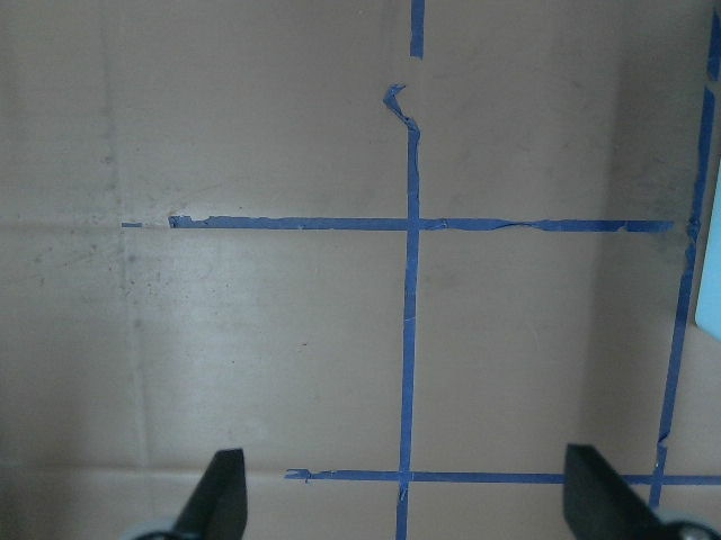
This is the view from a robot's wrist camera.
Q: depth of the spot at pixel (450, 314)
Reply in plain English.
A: The distance from the camera to the spot at pixel (450, 314) is 46.3 cm.
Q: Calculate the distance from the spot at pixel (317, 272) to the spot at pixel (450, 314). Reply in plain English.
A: The spot at pixel (317, 272) and the spot at pixel (450, 314) sit about 12.3 cm from each other.
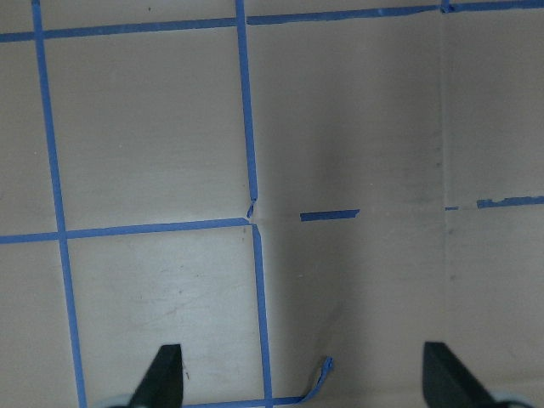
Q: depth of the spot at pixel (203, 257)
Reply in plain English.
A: The distance from the camera to the spot at pixel (203, 257) is 49.8 cm.
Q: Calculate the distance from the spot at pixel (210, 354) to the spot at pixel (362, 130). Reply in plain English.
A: The spot at pixel (210, 354) and the spot at pixel (362, 130) sit about 34.6 cm from each other.
